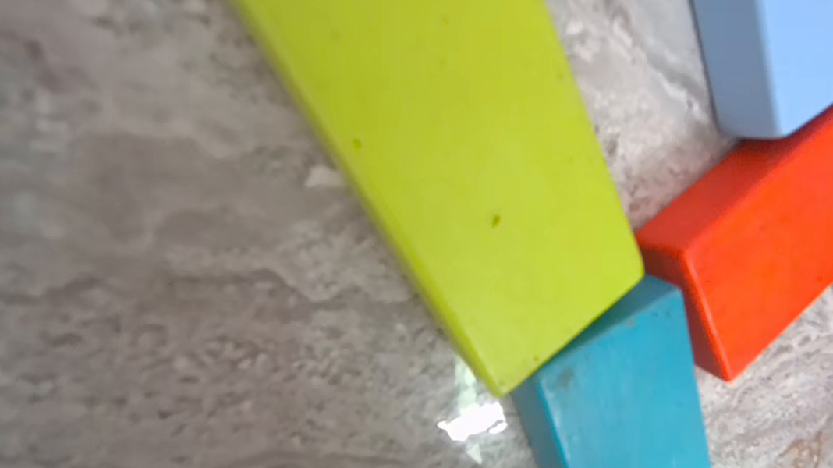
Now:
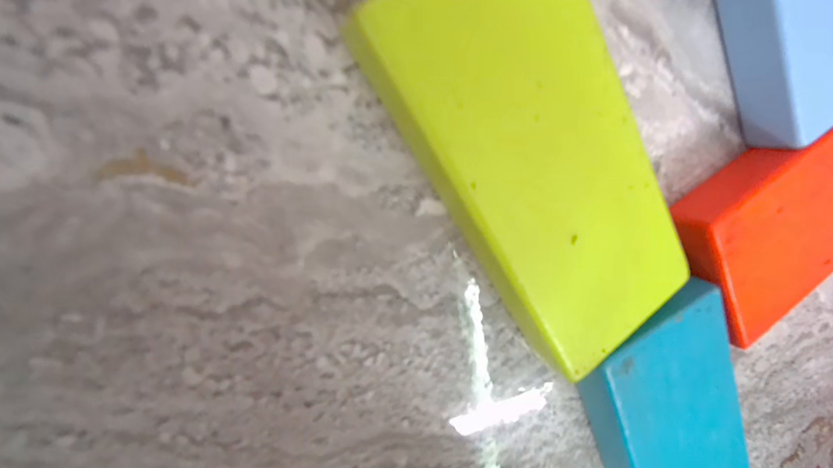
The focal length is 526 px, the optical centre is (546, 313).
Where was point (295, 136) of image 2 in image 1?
[135, 75]
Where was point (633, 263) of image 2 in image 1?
[573, 254]
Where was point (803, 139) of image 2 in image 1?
[784, 127]
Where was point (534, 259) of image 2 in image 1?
[443, 242]
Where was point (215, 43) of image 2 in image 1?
out of view
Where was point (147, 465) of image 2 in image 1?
out of view
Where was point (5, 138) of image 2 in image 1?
out of view
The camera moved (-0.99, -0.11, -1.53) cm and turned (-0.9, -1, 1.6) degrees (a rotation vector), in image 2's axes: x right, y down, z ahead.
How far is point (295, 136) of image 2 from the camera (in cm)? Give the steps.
Match in image 1: (135, 75)
Lens distortion: small, but non-square pixels can throw off triangulation
Estimated depth ~ 7.4 cm
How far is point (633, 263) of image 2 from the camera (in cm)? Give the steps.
Match in image 1: (573, 254)
Lens distortion: small
With the camera's turn undone = (573, 254) rotated by (0.9, 1, -1.6) degrees = (580, 245)
Shift in x = 580 - 633 = -53 px
Pixels from centre = 580 - 546 = 34 px
Depth = (focal length * move right - pixels from centre * move ahead) / shift = (526 * (-0.99) - 34 * (-1.53)) / (-53) = (-520.74 - (-52.02)) / (-53) = -468.72 / (-53) = 8.8 cm
